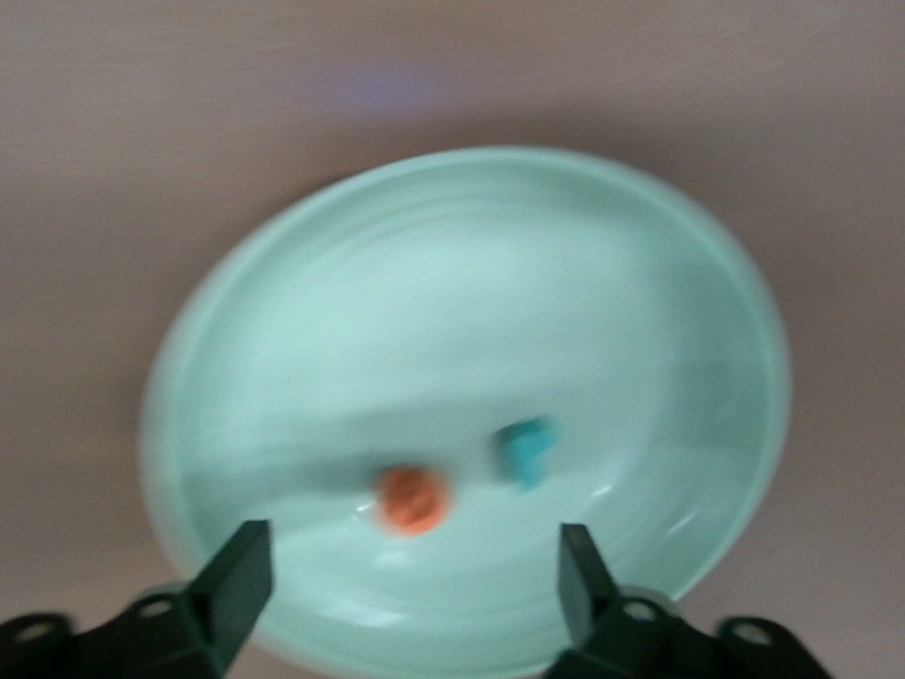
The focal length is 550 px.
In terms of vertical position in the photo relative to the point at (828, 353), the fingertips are further down.
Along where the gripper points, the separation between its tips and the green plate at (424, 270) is 0.014 metres.
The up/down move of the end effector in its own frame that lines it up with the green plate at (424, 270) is 0.080 metres up.
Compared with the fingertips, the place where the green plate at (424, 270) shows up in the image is higher.
